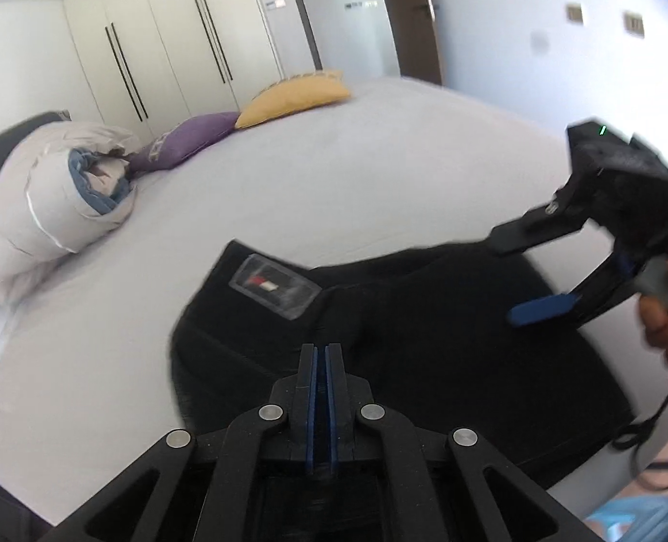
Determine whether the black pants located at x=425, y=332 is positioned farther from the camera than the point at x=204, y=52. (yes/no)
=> no
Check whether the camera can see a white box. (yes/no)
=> no
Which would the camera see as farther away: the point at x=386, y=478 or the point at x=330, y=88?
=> the point at x=330, y=88
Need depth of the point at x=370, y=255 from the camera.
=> approximately 35.7cm
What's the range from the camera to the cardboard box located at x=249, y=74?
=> This photo doesn't show any cardboard box.
